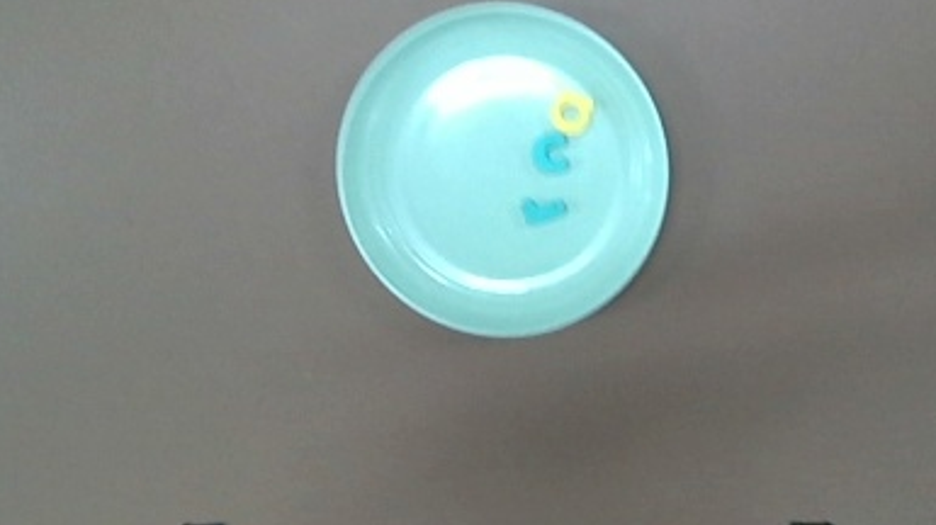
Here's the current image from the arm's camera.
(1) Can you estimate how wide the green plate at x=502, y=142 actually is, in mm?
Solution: Maybe 197 millimetres.
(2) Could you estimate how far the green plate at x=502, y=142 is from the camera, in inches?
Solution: I'd estimate 22.7 inches.
